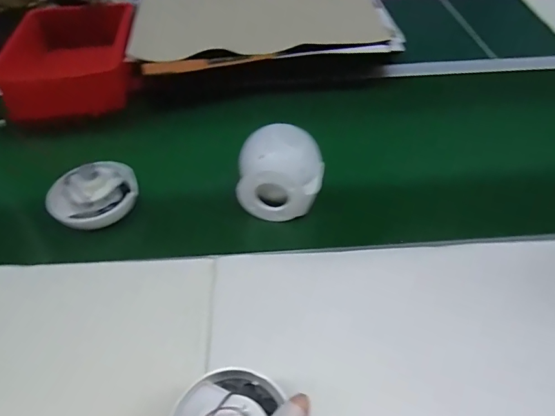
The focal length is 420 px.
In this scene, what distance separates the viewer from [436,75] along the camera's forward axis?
2.632 feet

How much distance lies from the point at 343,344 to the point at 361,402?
0.195 ft

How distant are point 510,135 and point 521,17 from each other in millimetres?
351

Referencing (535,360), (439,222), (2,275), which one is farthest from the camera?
(439,222)

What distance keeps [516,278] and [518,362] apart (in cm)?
10.7

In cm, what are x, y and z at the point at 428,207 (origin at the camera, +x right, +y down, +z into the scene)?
(30.8, -0.1, 84.8)

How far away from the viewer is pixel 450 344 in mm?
452

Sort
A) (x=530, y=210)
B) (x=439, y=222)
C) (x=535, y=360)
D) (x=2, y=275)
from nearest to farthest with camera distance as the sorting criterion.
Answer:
(x=535, y=360) → (x=2, y=275) → (x=530, y=210) → (x=439, y=222)

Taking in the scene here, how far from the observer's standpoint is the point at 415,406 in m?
0.430

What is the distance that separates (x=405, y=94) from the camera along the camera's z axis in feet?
2.703

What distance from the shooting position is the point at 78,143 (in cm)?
78.8

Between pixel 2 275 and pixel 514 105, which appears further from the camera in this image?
pixel 514 105

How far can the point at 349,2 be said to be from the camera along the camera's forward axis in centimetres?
105.3

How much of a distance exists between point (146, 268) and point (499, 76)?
2.298ft

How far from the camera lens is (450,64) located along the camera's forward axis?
0.802 metres

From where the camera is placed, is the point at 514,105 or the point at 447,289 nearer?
the point at 447,289

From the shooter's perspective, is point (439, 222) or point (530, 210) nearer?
point (530, 210)

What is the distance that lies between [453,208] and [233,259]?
0.523 meters

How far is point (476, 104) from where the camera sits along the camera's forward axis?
0.790 m

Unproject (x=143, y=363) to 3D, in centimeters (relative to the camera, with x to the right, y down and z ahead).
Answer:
(-15.4, 17.8, 48.4)

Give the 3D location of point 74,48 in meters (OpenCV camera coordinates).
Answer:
(-0.383, -0.301, 0.799)

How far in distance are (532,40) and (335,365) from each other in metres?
0.830

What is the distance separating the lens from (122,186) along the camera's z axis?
1.847ft
